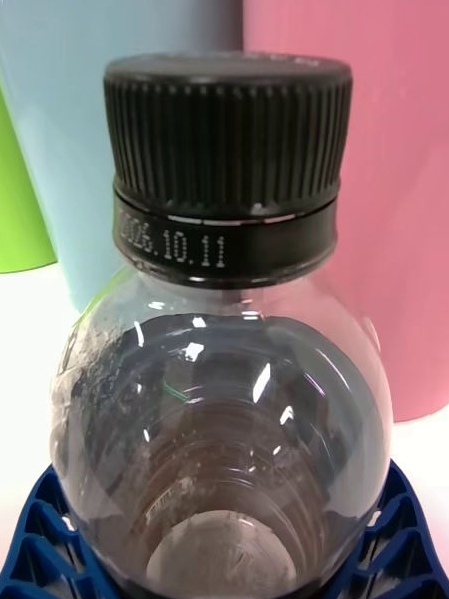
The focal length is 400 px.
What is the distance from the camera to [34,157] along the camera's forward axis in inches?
8.98

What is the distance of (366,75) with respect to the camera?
126 millimetres

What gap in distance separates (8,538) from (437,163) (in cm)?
23.3

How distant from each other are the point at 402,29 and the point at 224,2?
4.04 inches

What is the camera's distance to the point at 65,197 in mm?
231

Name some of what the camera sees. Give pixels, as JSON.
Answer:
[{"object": "PET bottle", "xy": [222, 414]}]

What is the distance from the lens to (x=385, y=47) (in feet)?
0.391

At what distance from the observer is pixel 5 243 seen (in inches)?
13.24

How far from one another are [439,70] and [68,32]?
155 millimetres

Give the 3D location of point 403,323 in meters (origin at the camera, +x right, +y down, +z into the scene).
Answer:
(0.082, 0.011, 0.180)

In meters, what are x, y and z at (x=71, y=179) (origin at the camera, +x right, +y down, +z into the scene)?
(-0.087, -0.068, 0.220)

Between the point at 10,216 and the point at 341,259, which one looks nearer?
the point at 341,259

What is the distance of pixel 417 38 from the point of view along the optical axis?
11.5 cm

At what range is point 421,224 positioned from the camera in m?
0.150

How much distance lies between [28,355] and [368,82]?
25.5 centimetres

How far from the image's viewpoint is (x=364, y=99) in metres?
0.130

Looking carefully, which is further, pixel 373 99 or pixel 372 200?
pixel 372 200

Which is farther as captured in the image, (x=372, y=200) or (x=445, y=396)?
(x=445, y=396)
